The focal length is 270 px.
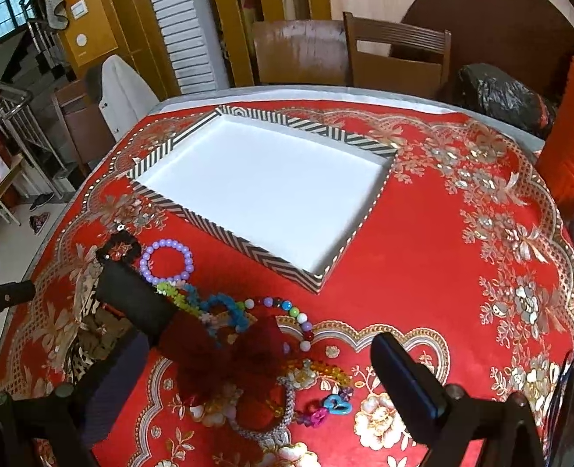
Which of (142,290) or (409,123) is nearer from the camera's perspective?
(142,290)

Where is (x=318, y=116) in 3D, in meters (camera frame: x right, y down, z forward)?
(0.063, -0.220, 0.471)

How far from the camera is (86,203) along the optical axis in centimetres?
38.0

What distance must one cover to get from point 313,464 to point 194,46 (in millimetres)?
1301

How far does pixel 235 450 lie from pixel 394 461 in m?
0.136

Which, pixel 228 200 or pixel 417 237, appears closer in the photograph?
pixel 417 237

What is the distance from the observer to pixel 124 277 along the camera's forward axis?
0.787 ft

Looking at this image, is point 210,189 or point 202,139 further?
point 202,139

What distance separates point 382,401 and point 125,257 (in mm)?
315

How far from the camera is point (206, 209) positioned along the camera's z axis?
332 mm

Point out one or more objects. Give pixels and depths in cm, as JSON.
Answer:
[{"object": "red bow", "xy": [225, 355], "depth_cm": 19.4}, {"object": "striped-rimmed white tray", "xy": [221, 229], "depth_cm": 26.8}, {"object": "red tablecloth", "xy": [422, 272], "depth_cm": 26.0}]

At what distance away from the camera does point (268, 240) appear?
0.967ft

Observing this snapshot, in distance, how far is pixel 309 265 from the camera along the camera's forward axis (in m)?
0.272

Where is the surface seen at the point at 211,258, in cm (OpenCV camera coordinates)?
(-8.3, 2.7, 28.8)

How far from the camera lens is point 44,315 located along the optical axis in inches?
9.61

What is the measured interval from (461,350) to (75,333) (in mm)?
396

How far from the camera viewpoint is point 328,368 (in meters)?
0.205

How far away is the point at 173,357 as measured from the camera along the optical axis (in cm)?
19.7
